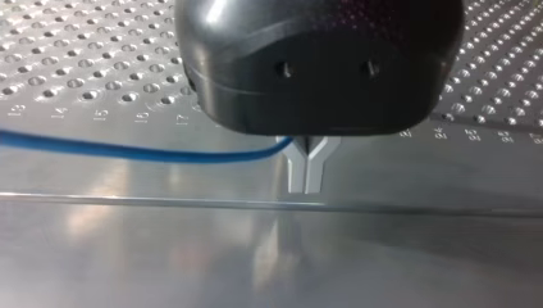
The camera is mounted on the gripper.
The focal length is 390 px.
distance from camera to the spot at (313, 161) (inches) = 6
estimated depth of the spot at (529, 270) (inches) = 6
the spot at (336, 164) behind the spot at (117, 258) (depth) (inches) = 2
